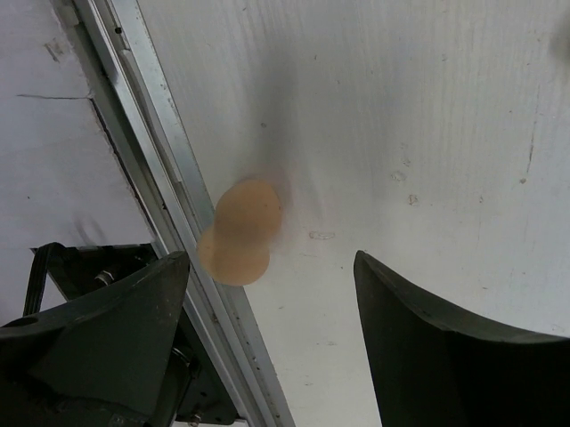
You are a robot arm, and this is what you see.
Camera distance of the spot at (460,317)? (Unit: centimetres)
Roughly 8 centimetres.
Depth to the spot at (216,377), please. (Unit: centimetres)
Roughly 29 centimetres.
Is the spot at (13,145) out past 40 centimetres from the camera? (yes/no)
No.
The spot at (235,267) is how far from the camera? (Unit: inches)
Roughly 7 inches.
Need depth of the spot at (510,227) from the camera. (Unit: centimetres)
Roughly 17 centimetres.
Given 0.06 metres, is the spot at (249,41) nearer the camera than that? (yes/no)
No.
